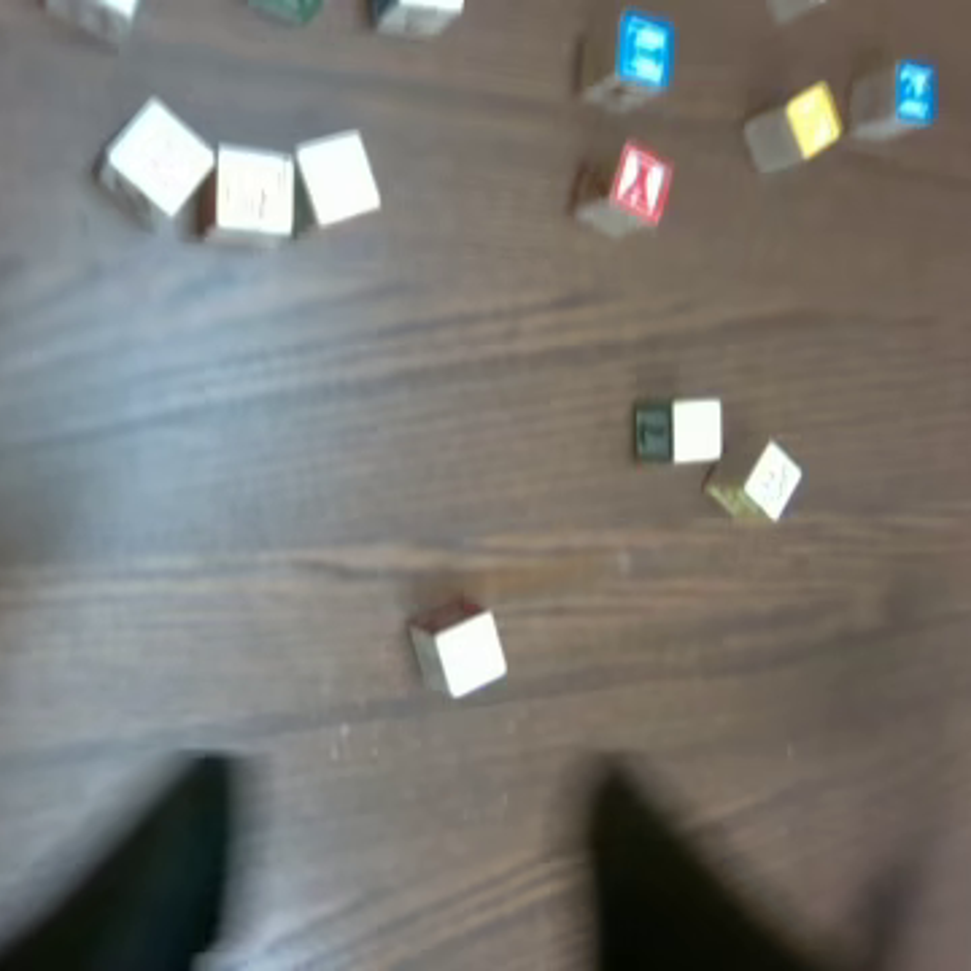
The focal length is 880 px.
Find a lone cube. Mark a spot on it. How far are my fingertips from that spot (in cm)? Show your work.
Where the fingertips would meet: at (372, 797), depth: about 9.5 cm
Lone cube: at (462, 651), depth: about 39.1 cm
Forward = object depth - fingertip depth = 39.1 - 9.5 = 29.6 cm
Right of the fingertips: about 3.7 cm
Down from the fingertips: about 4.0 cm
Straight-line distance = sqrt(forward^2 + right^2 + down^2) = sqrt(29.6^2 + 3.7^2 + 4.0^2) = 30.1 cm
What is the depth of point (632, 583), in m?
0.468
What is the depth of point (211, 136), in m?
0.365
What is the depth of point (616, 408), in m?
0.456
